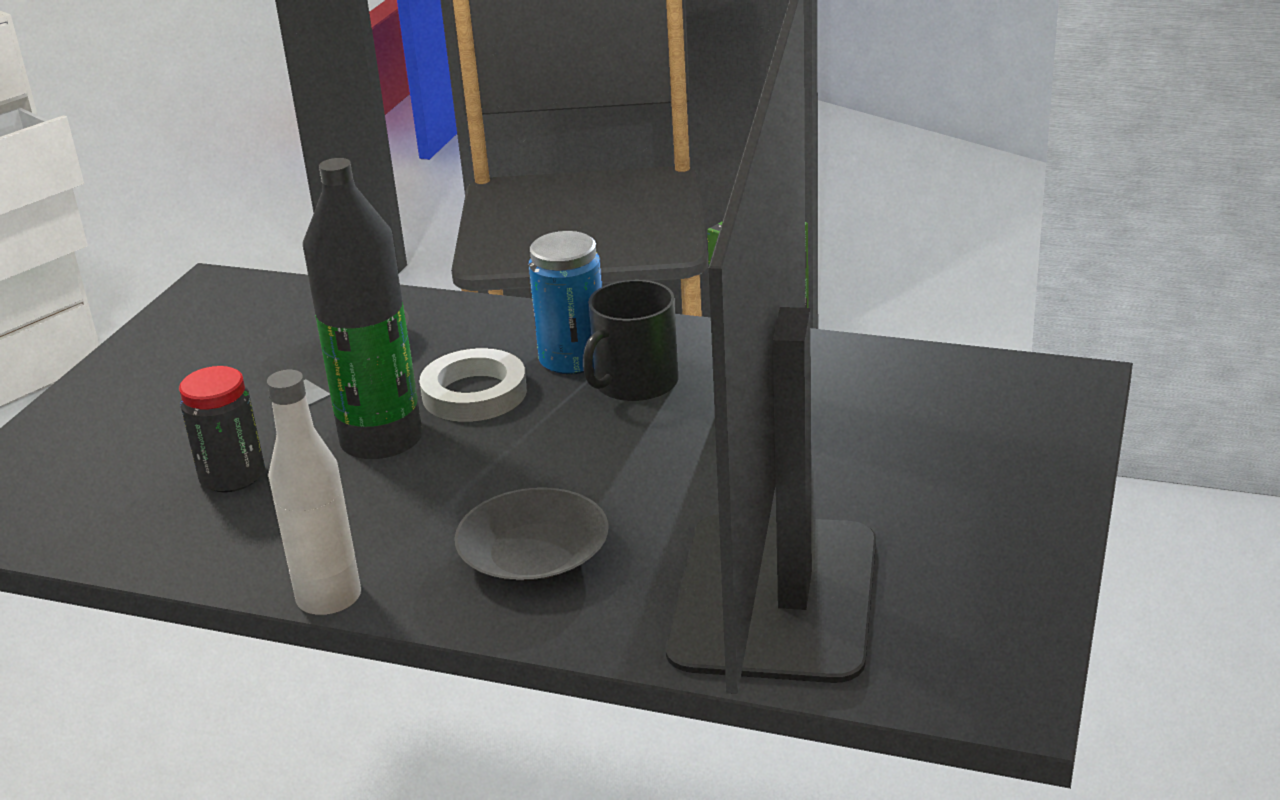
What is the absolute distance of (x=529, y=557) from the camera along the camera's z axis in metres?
1.518

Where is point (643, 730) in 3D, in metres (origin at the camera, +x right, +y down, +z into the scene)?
(0.005, 0.497, 2.445)

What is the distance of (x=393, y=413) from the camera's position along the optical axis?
166.4 centimetres

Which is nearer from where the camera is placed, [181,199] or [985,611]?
[985,611]

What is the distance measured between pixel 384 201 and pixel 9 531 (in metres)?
2.167

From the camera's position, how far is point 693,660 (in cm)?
137.1

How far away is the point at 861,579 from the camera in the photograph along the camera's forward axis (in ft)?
4.760

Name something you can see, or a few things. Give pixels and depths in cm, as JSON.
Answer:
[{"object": "monitor", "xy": [769, 435], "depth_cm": 130.3}, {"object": "jar", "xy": [563, 297], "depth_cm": 175.1}]

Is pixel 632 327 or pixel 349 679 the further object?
pixel 349 679

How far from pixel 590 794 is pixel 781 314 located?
47.98 inches

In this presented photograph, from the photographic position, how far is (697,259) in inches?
108.28

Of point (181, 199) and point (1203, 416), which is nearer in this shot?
point (1203, 416)

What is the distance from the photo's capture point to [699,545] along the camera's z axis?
150.8cm

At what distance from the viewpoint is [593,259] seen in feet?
5.773

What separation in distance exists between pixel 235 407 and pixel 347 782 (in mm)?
962

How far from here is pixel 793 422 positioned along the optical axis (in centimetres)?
131.9

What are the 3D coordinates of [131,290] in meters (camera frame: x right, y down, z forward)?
(-1.191, -0.256, 3.807)

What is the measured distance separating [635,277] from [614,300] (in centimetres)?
97.2
